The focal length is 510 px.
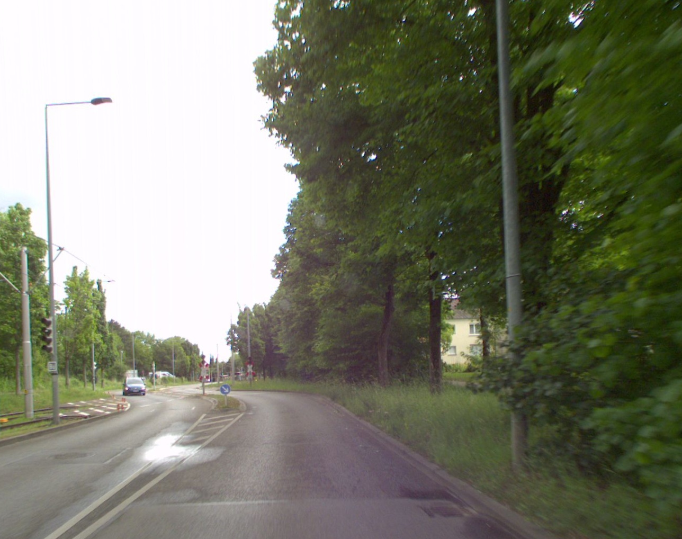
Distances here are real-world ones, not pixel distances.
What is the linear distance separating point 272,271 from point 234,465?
3080 centimetres

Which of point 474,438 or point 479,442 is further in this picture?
point 474,438

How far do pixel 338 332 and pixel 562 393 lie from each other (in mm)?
19487

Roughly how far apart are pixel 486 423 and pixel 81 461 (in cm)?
726

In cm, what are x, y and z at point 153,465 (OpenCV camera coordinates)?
(-305, 310, 766)

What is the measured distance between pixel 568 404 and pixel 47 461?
824 centimetres

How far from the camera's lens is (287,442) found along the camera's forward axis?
32.8ft

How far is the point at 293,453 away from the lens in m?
8.67

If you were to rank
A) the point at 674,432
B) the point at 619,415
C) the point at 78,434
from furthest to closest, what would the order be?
the point at 78,434, the point at 619,415, the point at 674,432

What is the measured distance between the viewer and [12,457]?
872 cm

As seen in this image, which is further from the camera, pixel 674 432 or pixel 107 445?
pixel 107 445

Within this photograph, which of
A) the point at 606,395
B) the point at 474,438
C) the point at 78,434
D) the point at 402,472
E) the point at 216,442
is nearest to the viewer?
the point at 606,395

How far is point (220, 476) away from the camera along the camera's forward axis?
6788mm

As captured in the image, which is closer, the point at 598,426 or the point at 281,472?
the point at 598,426

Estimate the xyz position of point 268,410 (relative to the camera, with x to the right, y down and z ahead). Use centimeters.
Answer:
(-277, 517, 1844)

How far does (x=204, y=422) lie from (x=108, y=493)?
8.92m

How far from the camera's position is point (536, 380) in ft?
17.7

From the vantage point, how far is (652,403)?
399cm

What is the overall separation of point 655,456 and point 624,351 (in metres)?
1.75

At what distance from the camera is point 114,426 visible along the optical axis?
46.2 feet

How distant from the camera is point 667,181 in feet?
14.1

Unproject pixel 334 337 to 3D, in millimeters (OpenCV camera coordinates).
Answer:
(-442, 3447, 25932)

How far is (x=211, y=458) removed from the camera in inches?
325
